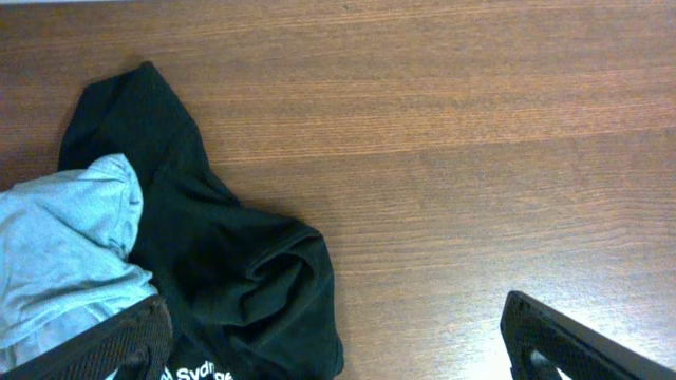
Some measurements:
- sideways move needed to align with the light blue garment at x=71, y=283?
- Best guess: 0.185 metres to the left.
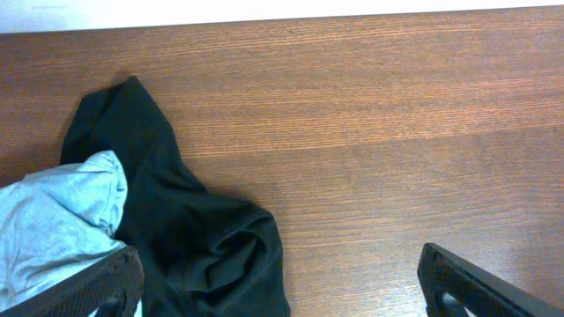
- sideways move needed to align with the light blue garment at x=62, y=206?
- Best guess: 0.188 metres to the left.
